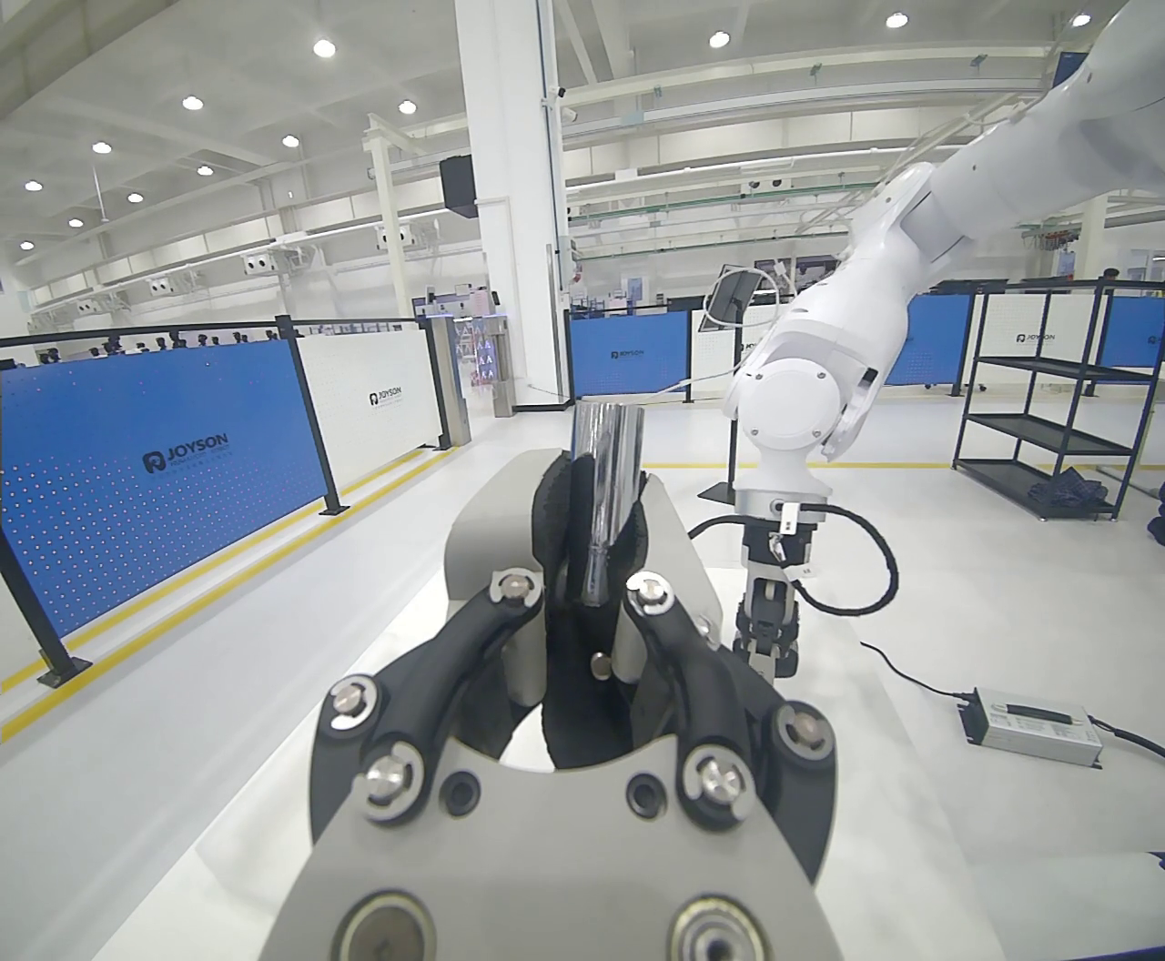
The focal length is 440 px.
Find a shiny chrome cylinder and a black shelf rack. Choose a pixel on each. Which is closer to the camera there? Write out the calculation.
Shiny chrome cylinder: at (608, 431), depth ~ 10.6 cm
Black shelf rack: at (1005, 475), depth ~ 231.7 cm
Comparison: 10.6 < 231.7
Answer: shiny chrome cylinder
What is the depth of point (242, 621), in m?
1.730
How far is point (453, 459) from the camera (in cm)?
375.7
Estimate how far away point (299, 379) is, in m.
2.502
